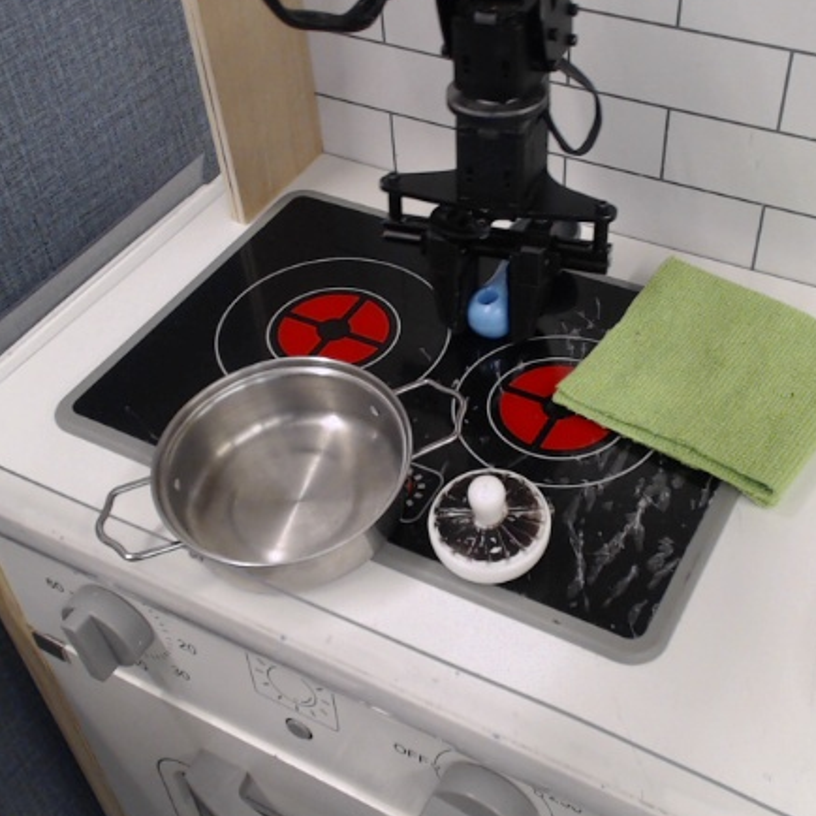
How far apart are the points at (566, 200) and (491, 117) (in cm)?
5.6
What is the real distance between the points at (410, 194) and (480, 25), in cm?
8.4
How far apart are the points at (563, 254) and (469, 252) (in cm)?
4.3
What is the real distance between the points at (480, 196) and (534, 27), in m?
0.072
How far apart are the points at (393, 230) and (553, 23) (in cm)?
11.9
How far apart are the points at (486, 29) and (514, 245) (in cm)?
9.6
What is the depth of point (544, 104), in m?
0.455
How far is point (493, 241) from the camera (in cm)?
49.6
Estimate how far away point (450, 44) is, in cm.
45.1
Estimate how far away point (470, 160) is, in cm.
46.9
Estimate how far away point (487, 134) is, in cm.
45.9
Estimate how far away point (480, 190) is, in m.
0.476
